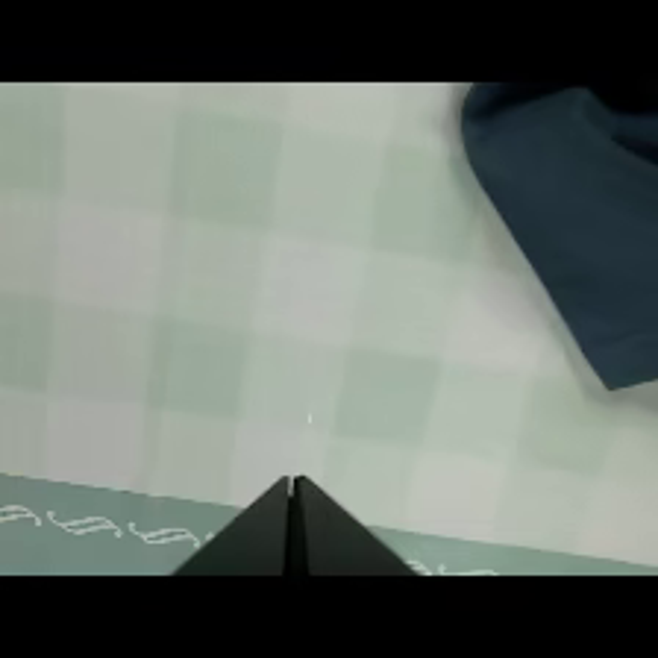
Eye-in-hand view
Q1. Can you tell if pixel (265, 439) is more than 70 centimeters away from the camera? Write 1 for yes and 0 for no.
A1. 0

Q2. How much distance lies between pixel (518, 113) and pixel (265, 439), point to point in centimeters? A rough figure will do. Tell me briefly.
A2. About 17 centimeters.

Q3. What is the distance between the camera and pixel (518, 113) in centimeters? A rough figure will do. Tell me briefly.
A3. Around 26 centimeters.

